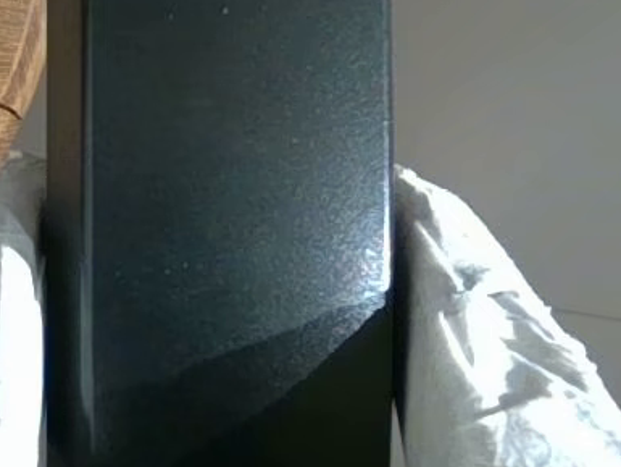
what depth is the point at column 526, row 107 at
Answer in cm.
About 80.2cm.

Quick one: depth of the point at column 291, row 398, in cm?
About 9.3cm.

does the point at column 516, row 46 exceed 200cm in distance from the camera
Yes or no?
No.

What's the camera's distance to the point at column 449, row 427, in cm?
About 8.5cm.

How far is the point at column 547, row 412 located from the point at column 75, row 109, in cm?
About 4.5cm.

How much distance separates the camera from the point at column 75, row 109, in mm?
About 89mm.

